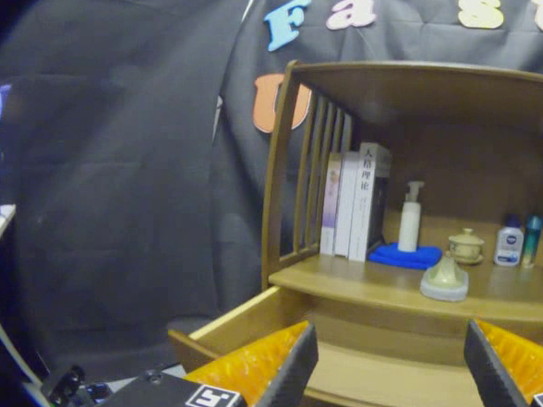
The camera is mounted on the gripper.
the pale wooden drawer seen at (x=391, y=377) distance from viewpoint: 32.6cm
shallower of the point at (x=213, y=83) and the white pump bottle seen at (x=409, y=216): the white pump bottle seen at (x=409, y=216)
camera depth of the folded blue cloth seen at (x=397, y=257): 53.8cm
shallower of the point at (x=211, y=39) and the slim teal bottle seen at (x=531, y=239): the slim teal bottle seen at (x=531, y=239)
